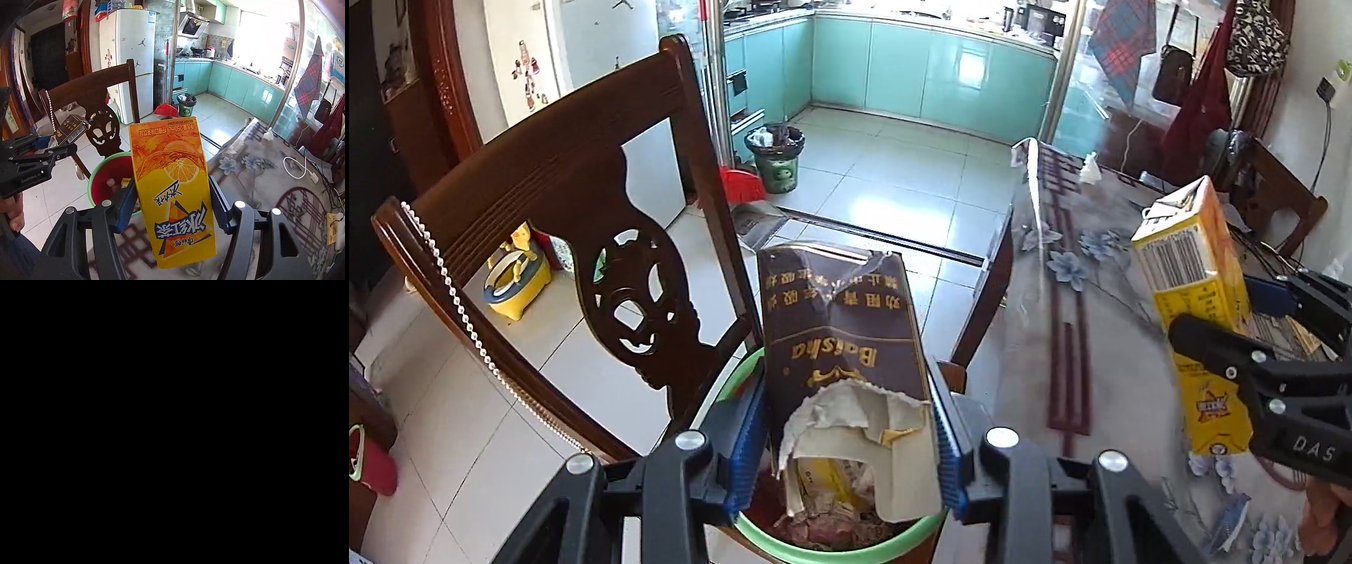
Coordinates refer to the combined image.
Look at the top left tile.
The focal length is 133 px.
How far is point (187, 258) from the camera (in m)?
0.08
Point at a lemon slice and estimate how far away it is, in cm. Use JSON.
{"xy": [182, 171], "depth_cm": 9.9}
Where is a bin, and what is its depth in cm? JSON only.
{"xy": [97, 174], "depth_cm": 40.2}
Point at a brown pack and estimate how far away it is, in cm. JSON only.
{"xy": [71, 129], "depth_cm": 15.1}
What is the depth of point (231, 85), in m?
2.24
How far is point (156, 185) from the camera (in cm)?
9.5
